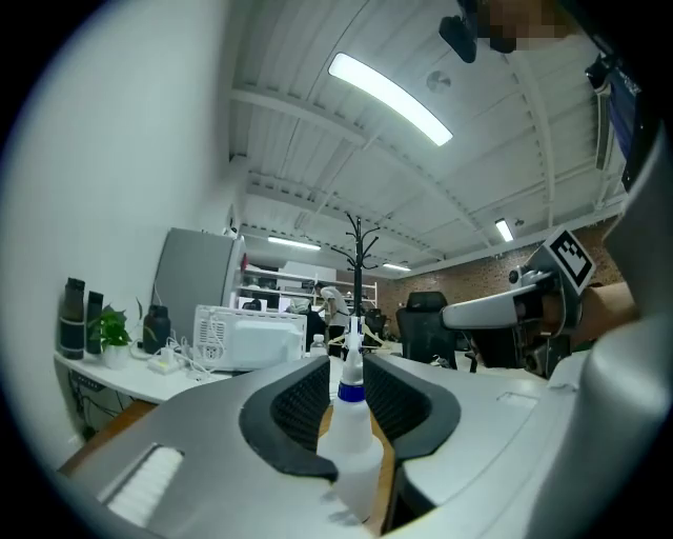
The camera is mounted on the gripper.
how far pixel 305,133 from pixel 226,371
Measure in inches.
83.8 inches
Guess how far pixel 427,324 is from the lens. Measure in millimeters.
1186 millimeters
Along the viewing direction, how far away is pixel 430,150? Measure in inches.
57.9 inches
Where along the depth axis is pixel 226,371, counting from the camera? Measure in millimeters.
456 millimeters
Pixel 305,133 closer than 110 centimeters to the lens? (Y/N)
N
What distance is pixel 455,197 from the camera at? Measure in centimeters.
213.0 centimeters
